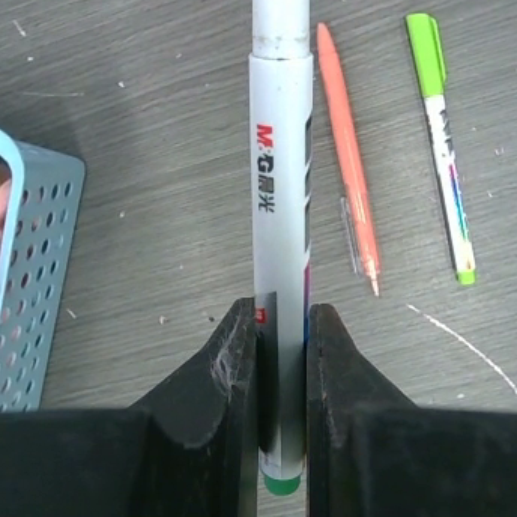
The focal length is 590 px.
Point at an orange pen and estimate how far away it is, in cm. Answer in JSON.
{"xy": [340, 117], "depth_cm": 30.6}
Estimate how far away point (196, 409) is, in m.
0.080
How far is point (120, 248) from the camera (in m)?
0.342
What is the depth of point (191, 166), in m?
0.329
